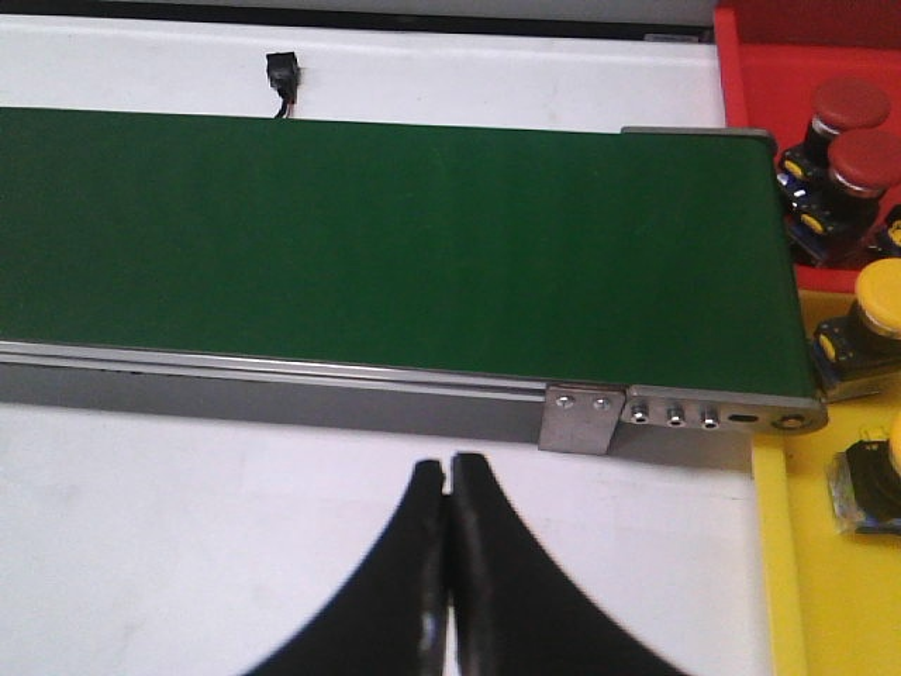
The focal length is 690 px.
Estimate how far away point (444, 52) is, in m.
0.512
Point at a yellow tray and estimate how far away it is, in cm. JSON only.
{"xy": [834, 583], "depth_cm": 30.8}
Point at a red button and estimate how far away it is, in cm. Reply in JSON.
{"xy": [846, 102], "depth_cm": 35.7}
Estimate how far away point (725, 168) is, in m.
0.349
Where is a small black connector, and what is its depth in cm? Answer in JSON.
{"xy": [283, 69], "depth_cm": 48.8}
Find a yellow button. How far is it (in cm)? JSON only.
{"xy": [877, 289], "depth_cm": 29.9}
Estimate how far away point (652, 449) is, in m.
0.346
